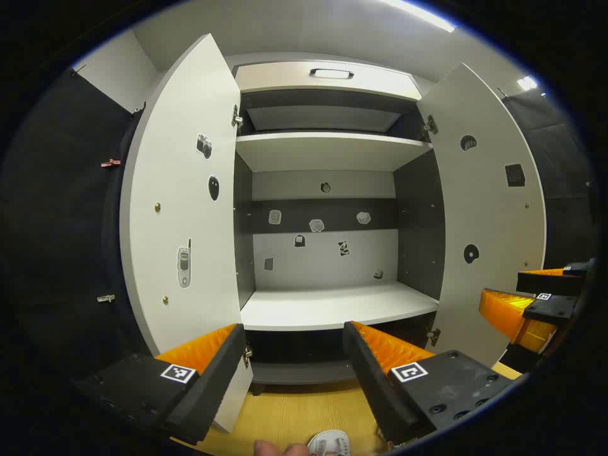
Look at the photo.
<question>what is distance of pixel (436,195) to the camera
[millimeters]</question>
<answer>Maybe 427 millimeters.</answer>
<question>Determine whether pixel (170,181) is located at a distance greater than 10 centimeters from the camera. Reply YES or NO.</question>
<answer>YES</answer>
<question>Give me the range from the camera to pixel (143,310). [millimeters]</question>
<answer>Pixel (143,310) sits about 112 millimeters away.</answer>
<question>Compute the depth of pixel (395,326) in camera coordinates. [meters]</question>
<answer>The depth is 0.586 meters.</answer>
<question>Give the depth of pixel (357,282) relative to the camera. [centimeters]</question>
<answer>Around 65.5 centimeters.</answer>
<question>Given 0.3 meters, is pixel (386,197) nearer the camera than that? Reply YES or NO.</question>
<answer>NO</answer>
